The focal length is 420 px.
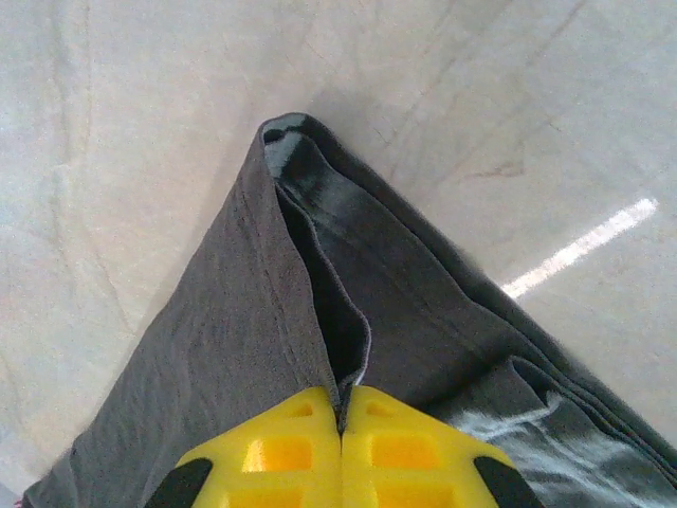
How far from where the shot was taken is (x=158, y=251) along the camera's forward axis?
8.22 inches

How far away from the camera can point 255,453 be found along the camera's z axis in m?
0.070

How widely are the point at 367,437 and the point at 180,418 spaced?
0.236 m

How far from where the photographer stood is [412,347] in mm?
174

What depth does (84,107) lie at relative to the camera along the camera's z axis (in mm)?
176

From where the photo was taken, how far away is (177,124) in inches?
6.45

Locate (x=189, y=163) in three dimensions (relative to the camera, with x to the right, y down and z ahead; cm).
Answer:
(-6.0, -3.8, 17.2)

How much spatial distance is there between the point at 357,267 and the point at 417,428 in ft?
0.321

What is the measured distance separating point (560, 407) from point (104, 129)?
0.718ft

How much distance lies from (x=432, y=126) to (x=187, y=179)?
0.105m

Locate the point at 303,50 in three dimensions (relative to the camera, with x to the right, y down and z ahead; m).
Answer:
(-0.010, -0.065, 0.132)

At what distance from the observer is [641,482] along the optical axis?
0.164 meters

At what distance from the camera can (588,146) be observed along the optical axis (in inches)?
4.64

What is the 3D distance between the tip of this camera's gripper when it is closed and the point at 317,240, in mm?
74

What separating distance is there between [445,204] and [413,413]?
8.4 centimetres

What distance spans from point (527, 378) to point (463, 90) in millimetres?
108

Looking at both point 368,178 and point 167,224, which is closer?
point 368,178

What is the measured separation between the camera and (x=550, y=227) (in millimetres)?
134

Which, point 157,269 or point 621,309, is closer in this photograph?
point 621,309

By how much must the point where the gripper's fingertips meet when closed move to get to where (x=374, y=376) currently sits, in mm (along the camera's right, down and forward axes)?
(17, 19, 94)

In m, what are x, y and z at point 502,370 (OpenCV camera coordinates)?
(0.064, 0.044, 0.157)

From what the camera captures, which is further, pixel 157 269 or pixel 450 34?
pixel 157 269

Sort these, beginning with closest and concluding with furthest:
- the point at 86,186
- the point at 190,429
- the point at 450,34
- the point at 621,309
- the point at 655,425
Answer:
the point at 450,34
the point at 621,309
the point at 655,425
the point at 86,186
the point at 190,429

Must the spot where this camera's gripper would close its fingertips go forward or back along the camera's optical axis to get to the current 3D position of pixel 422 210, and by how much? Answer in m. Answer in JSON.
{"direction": "forward", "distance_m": 0.054}

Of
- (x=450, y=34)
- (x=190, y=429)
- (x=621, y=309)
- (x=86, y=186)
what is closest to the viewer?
(x=450, y=34)

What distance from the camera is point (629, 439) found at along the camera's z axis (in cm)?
15.8

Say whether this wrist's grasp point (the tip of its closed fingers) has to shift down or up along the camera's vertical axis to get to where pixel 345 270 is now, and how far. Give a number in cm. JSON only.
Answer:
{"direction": "up", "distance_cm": 2.9}
